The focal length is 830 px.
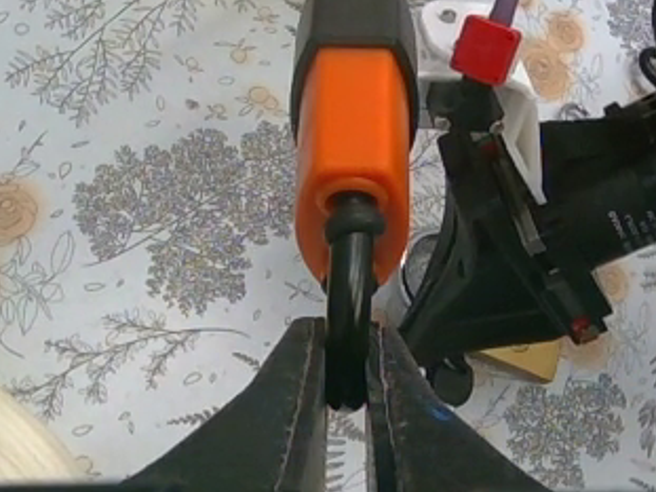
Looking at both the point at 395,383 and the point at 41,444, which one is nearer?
the point at 395,383

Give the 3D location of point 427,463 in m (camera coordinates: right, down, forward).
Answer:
(0.010, 0.022, 0.084)

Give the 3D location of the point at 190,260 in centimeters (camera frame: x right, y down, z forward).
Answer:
(-6.4, 0.7, 39.0)

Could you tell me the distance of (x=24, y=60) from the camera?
0.392m

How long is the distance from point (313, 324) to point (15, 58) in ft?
0.993

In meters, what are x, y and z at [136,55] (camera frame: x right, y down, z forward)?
(-0.095, -0.095, 0.415)

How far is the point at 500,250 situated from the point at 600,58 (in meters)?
0.279

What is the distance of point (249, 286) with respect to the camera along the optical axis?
1.303ft

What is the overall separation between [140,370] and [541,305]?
0.577 feet

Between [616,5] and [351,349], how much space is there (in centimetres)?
52.3

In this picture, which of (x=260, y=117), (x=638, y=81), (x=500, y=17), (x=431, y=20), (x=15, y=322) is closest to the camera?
(x=500, y=17)

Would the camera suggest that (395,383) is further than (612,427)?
No

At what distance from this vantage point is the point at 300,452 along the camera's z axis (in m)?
0.092

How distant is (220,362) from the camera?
0.379 m

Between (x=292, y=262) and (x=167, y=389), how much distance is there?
0.287 feet

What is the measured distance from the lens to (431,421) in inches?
3.80

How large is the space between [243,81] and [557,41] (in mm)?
225

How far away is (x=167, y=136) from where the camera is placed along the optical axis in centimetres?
40.7

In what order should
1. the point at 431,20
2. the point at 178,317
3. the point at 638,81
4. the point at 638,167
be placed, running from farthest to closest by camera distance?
the point at 638,81, the point at 178,317, the point at 638,167, the point at 431,20

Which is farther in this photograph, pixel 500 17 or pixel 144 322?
pixel 144 322

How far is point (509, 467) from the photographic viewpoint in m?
0.085

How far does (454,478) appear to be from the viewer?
79 millimetres

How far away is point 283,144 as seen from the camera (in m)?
0.430
